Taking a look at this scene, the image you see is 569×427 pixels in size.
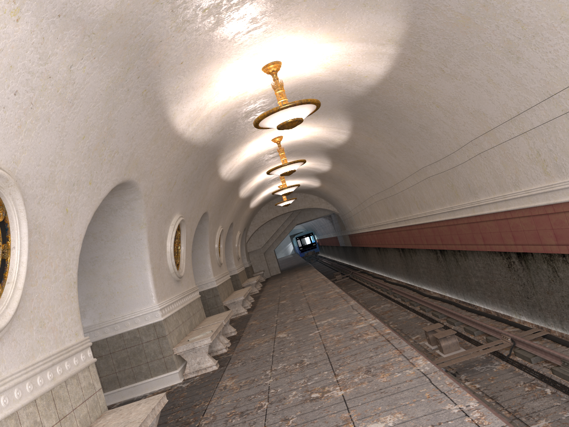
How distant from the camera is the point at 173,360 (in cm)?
747

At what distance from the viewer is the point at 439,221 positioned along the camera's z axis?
1096 cm

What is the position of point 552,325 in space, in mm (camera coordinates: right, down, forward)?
(4131, 1729, 7608)

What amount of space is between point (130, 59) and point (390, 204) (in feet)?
37.1

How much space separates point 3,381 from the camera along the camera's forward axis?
133 inches

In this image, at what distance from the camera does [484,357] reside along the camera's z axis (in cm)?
782

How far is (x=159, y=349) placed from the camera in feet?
24.5

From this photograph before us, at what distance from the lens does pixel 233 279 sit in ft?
63.9

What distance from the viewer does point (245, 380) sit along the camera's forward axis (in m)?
6.35

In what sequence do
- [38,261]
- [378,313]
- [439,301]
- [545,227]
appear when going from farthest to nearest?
1. [378,313]
2. [439,301]
3. [545,227]
4. [38,261]

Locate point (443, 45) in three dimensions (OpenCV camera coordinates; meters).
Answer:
(1.94, -2.05, 6.02)

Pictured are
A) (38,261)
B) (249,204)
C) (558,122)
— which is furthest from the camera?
(249,204)

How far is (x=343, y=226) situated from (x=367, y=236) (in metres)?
6.60

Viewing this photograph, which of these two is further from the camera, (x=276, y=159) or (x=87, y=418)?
(x=276, y=159)

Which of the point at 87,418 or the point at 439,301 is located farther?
the point at 439,301

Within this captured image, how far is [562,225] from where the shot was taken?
20.7 ft

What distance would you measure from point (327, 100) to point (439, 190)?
3.09 m

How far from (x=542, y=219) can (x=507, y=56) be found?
2448 mm

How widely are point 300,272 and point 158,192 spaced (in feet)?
53.8

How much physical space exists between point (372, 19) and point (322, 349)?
14.0ft

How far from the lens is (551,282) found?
7.22 metres

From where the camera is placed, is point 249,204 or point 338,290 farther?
point 249,204

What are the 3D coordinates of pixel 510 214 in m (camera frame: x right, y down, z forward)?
(3.49, 0.01, 7.61)
